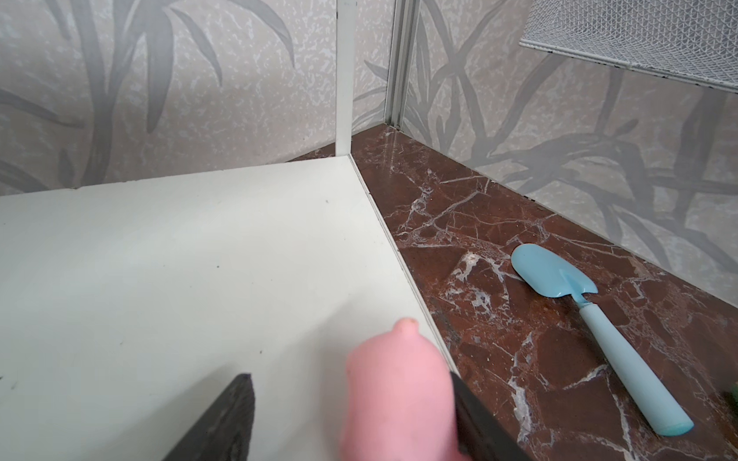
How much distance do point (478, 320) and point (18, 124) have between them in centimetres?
53.3

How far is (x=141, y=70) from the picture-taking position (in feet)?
1.115

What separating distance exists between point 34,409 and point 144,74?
0.387 m

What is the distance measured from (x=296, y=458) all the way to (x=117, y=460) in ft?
0.181

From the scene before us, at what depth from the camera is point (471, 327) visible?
1.044ft

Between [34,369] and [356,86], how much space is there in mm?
594

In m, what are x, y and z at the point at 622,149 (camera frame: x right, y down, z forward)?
(0.352, -0.107, 0.440)

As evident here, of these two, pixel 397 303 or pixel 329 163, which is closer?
pixel 397 303

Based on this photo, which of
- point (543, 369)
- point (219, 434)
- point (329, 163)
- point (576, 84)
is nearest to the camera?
point (219, 434)

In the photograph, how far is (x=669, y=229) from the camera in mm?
442

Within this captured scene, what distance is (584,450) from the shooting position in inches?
9.94

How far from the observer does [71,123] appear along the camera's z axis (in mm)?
318

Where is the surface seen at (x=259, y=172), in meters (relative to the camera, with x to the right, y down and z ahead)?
(-0.076, -0.037, 0.198)

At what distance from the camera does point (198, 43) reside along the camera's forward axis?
36.9cm

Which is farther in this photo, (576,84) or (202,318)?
(576,84)

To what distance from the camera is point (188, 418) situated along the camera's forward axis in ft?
0.317

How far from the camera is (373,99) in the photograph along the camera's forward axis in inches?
25.33

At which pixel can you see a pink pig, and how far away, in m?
(397, 411), 0.078 m
